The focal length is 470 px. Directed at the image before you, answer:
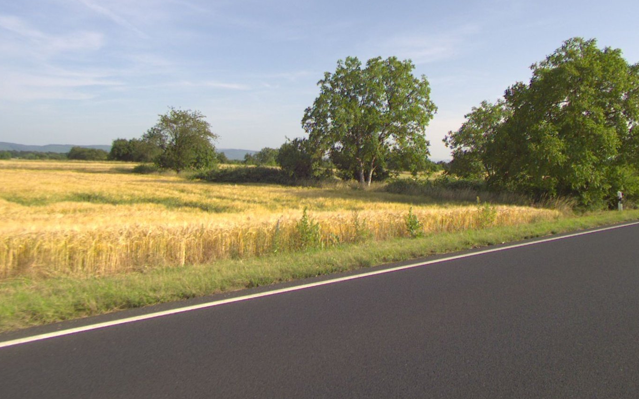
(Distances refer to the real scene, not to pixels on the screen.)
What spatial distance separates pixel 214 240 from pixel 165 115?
2032 inches

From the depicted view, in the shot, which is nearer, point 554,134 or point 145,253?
point 145,253

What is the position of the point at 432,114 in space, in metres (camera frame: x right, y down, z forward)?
(9.65, -7.00, 39.97)

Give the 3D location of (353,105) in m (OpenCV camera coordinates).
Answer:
(2.49, -6.67, 34.41)

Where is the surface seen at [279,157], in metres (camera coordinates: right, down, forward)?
(-3.98, -4.02, 45.64)

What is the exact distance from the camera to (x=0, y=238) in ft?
25.8

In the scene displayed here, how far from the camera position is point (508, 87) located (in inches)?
1169

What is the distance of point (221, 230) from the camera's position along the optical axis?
9.90m

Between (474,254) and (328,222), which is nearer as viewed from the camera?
(474,254)

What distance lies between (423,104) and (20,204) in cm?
3155

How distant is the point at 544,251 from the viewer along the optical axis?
375 inches

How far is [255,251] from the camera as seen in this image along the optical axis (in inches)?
409

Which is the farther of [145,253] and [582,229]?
[582,229]

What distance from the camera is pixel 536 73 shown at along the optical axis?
93.6 ft

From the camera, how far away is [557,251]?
9.62 m

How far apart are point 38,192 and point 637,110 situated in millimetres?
32167

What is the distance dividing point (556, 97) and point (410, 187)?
10897mm

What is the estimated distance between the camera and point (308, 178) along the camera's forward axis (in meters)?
40.1

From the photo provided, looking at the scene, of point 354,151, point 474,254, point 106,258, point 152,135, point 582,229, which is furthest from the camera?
point 152,135

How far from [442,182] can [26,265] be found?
29.3 meters

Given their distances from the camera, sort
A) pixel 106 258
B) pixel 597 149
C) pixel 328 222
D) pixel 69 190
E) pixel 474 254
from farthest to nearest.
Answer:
pixel 69 190 → pixel 597 149 → pixel 328 222 → pixel 474 254 → pixel 106 258

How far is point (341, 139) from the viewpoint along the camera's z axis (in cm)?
3670

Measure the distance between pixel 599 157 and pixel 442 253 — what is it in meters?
18.4
